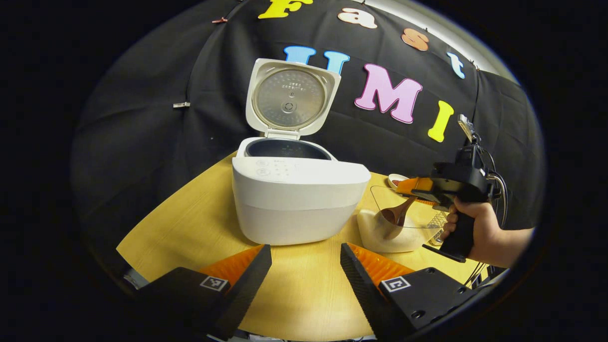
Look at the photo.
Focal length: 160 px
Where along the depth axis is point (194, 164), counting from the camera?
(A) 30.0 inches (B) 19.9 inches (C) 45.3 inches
(A)
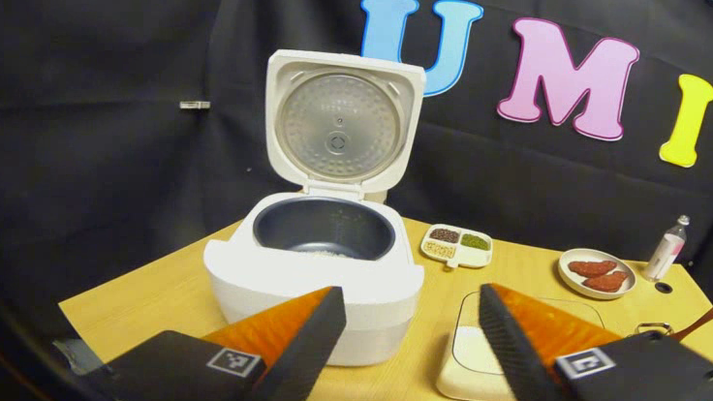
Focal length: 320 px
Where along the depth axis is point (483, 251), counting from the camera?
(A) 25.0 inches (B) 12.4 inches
(A)
